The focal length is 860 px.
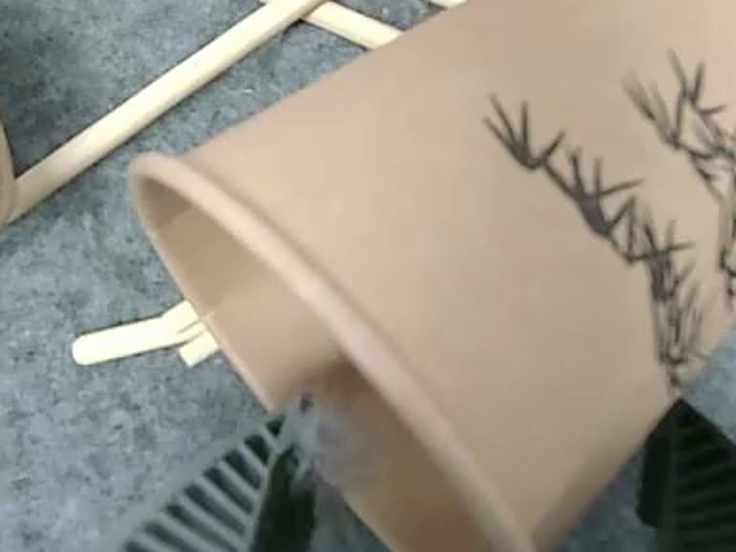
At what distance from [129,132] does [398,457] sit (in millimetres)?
84

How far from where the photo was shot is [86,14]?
178 mm

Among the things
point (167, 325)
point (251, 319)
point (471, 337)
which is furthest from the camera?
point (167, 325)

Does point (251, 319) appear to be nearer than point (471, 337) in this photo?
No

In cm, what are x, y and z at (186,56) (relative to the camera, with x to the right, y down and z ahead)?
(-3.7, -4.5, 17.7)

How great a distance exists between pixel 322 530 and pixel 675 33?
0.099 meters

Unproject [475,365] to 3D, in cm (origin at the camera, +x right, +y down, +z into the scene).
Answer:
(1.0, 0.9, 8.3)

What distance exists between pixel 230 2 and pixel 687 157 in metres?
0.112

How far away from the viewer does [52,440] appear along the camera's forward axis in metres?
0.155

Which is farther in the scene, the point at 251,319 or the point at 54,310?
the point at 54,310

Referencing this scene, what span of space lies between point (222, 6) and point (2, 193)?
6.0 cm

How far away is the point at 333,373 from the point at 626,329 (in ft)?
0.186

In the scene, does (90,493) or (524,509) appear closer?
(524,509)

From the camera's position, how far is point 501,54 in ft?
0.323

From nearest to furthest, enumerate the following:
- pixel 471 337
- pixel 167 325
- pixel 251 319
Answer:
pixel 471 337 → pixel 251 319 → pixel 167 325

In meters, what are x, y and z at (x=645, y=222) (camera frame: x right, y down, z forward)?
(0.031, -0.006, 0.096)

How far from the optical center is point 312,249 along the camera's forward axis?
0.268 ft

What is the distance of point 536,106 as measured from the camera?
0.096 meters

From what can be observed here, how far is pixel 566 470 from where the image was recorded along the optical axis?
91 mm

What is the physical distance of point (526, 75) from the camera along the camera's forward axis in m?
0.097

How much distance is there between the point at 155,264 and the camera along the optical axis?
0.540 ft

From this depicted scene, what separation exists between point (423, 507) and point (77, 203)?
0.291ft

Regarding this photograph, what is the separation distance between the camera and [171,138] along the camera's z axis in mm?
172
